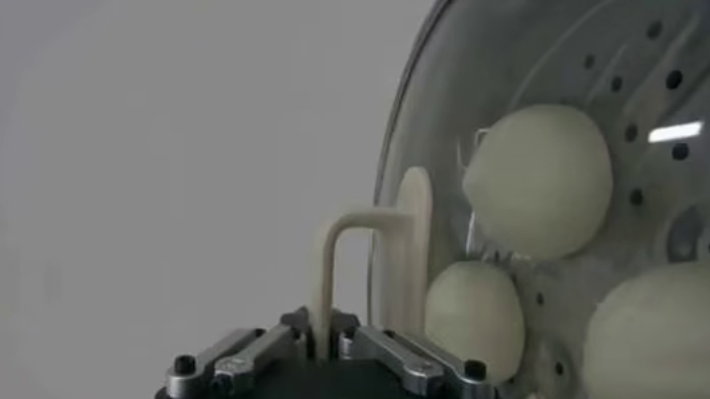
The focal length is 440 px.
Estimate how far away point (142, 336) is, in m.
0.51
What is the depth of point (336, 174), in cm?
52.2
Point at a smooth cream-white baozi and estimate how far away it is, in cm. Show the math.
Position in the image: (537, 182)
Edge pixels: (513, 251), (567, 107)
Size in pixels = √((567 - 513)² + (251 - 107)²) = 154 px
Actual size ≈ 7.6 cm
Depth = focal length · actual size / size in pixels = 440 · 7.6 / 154 = 21.7 cm
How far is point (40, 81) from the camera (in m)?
0.50
